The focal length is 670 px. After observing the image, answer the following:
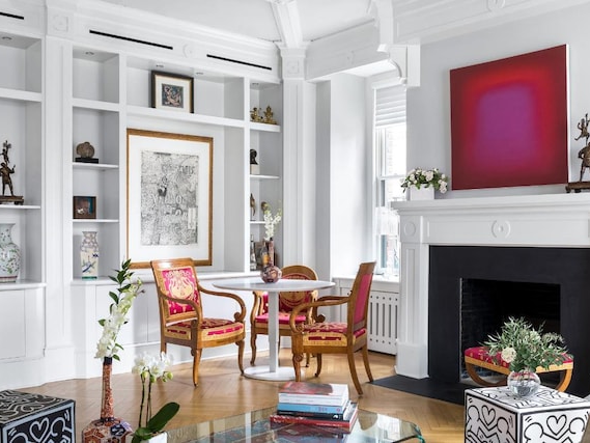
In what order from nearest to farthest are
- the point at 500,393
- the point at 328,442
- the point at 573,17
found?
1. the point at 328,442
2. the point at 500,393
3. the point at 573,17

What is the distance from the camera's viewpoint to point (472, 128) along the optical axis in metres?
5.07

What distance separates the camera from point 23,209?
18.0 ft

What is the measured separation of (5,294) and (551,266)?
3.95 m

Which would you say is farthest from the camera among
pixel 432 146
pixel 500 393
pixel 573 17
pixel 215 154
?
pixel 215 154

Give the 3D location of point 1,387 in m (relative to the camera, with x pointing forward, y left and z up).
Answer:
(4.98, 2.19, -1.24)

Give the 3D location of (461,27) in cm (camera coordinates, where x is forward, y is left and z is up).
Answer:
(507, -126, 147)

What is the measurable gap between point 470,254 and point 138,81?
11.1ft

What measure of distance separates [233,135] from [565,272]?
3468 mm

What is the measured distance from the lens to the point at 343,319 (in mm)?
6641

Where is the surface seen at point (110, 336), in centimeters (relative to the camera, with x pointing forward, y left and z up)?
(235, 65, -41)

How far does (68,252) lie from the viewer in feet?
17.7

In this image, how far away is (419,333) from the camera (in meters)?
5.34

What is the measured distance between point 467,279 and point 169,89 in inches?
127

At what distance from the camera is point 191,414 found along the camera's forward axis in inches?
171

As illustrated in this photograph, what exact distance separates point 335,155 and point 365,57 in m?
1.03

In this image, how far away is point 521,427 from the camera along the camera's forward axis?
9.63ft

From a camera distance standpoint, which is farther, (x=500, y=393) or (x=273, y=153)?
(x=273, y=153)

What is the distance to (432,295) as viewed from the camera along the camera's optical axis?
17.4 feet

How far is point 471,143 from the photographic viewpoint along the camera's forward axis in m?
5.07

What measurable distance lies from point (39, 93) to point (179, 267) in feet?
5.87

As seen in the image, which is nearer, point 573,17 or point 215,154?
point 573,17
